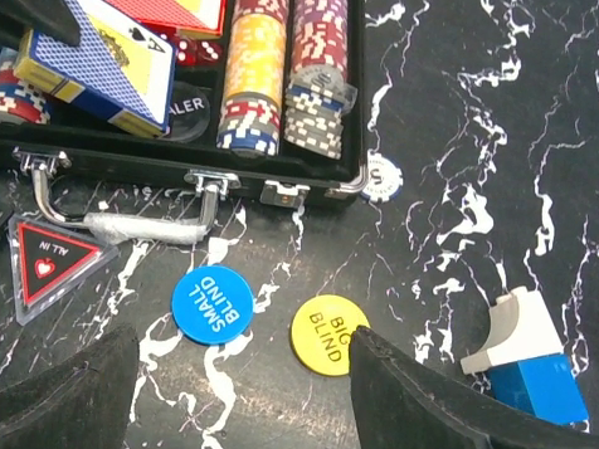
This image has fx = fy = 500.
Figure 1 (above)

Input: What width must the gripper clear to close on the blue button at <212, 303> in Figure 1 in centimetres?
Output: Roughly 5.0 cm.
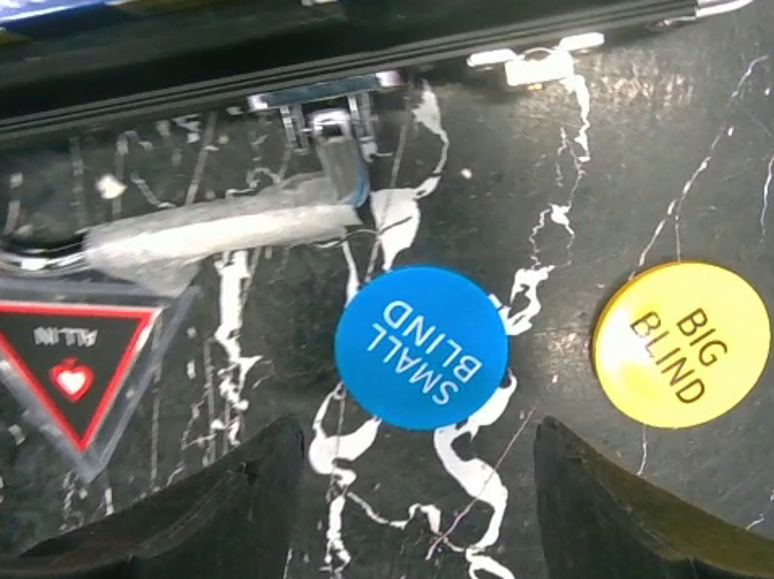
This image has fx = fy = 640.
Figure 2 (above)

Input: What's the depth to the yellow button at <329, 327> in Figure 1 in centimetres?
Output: Roughly 30.5 cm.
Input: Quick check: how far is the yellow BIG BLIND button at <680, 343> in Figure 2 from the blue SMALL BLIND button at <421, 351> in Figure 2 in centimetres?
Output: It comes to 7.5 cm.
